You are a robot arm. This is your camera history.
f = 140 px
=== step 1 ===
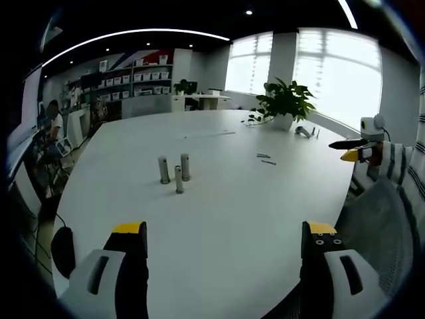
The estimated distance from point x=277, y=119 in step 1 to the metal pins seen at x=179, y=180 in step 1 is 83 cm.
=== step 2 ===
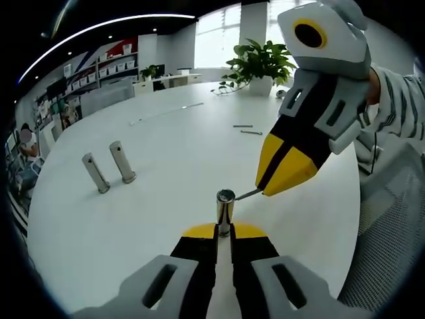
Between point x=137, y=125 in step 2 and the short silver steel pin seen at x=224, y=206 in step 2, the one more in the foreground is the short silver steel pin seen at x=224, y=206 in step 2.
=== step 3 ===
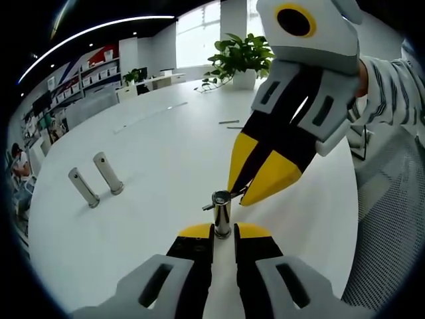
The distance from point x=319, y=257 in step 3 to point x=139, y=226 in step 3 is 21 cm.
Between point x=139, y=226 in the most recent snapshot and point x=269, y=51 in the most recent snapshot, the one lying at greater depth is point x=269, y=51 in the most recent snapshot.
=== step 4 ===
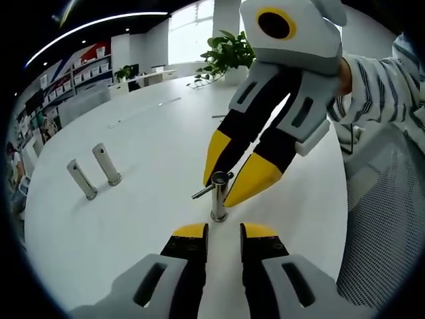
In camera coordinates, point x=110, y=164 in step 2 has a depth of 21 cm.
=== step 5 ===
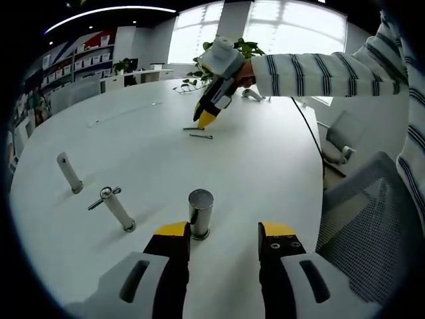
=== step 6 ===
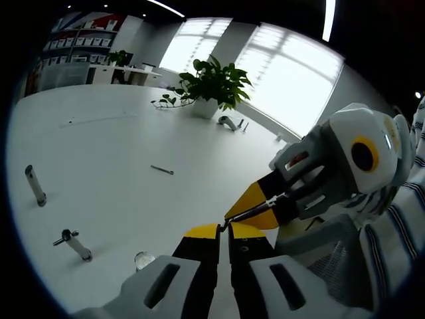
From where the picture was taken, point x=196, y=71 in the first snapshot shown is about 470 cm away.
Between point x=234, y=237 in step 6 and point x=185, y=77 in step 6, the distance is 75 cm.
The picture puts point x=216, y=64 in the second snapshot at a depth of 297 cm.
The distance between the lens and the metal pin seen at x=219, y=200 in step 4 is 12 cm.
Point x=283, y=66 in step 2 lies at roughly 63 cm from the camera.
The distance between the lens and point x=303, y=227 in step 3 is 13 cm.
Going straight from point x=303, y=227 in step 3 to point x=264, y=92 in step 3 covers 15 cm.
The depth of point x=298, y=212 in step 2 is 16 cm.
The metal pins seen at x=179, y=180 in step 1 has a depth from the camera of 27 cm.
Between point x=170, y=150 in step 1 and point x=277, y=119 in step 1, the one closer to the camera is point x=170, y=150 in step 1.
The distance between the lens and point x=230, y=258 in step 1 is 17 cm.
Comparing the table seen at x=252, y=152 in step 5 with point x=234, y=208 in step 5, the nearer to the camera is point x=234, y=208 in step 5.
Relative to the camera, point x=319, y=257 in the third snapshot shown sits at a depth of 10 cm.
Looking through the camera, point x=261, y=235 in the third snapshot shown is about 8 cm away.
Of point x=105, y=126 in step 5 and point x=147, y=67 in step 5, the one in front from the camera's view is point x=105, y=126 in step 5.
